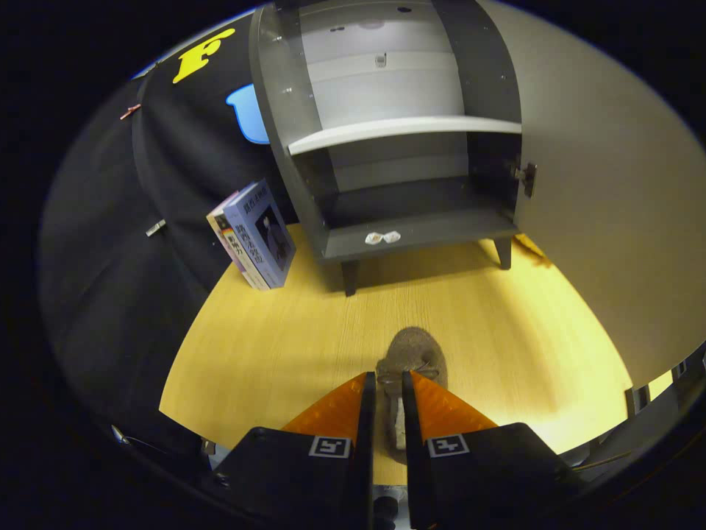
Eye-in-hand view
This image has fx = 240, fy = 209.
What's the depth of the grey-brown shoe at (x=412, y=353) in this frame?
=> Approx. 26.6 cm.
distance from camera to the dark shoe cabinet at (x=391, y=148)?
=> Approx. 52.2 cm.
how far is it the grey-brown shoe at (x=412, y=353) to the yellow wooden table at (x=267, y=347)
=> Approx. 27.0 cm.
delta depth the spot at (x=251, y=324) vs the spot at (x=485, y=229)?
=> Approx. 11.0 cm.
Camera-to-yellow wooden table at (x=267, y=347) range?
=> Approx. 39.8 cm.
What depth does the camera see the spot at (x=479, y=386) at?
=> Approx. 25.7 cm.
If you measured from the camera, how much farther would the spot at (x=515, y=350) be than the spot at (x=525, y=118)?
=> Approx. 7.7 cm.
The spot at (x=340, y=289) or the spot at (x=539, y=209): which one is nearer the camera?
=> The spot at (x=539, y=209).
